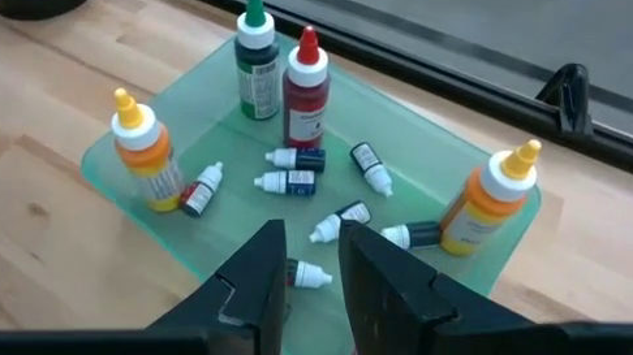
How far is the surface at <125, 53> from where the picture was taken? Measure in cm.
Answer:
The depth is 41.1 cm.
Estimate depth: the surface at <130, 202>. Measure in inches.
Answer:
12.4 in, roughly.
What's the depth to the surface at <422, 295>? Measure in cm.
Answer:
7.0 cm, roughly.
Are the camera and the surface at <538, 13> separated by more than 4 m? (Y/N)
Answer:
N
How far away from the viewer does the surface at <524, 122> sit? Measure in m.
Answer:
0.396 m from the camera.
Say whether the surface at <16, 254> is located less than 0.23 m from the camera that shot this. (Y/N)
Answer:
N
